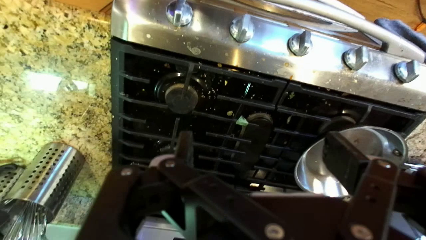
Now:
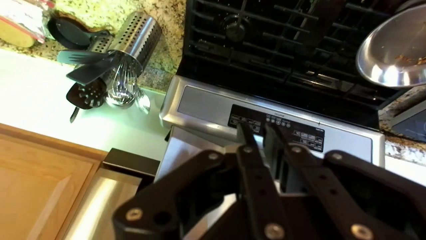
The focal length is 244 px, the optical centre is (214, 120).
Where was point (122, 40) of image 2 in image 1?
[27, 184]
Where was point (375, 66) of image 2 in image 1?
[315, 178]
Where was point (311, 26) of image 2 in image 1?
[245, 147]
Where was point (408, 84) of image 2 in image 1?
[346, 194]
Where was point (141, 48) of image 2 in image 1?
[54, 188]
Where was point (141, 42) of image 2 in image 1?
[54, 180]
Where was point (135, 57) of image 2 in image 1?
[42, 203]
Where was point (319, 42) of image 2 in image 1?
[257, 160]
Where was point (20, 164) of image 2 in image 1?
out of view
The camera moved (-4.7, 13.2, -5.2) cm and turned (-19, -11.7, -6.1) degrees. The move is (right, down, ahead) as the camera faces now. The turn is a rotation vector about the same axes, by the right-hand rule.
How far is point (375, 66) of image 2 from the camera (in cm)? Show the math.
Same point in image 1: (315, 178)
Lens distortion: small
Corrected for the turn = (315, 178) rotated by (19, 11.7, 6.1) degrees = (372, 112)
Parallax in y = 112 − 66 = 46 px
Pixels from centre = 112 − 120 = -8 px
Depth = (focal length × move down − pixels from centre × move ahead) ÷ parallax = (244 × 13.2 − (-8) × (-5.2)) ÷ 46 = (3220.8 − 41.6) ÷ 46 = 3179.2 ÷ 46 = 69.1 cm
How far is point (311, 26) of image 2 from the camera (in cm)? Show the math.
Same point in image 1: (245, 147)
Lens distortion: small
Corrected for the turn = (245, 147) rotated by (19, 11.7, 6.1) degrees = (300, 70)
Parallax in y = 70 − 26 = 44 px
Pixels from centre = 70 − 120 = -50 px
Depth = (focal length × move down − pixels from centre × move ahead) ÷ parallax = (244 × 13.2 − (-50) × (-5.2)) ÷ 44 = (3220.8 − 260) ÷ 44 = 2960.8 ÷ 44 = 67.3 cm
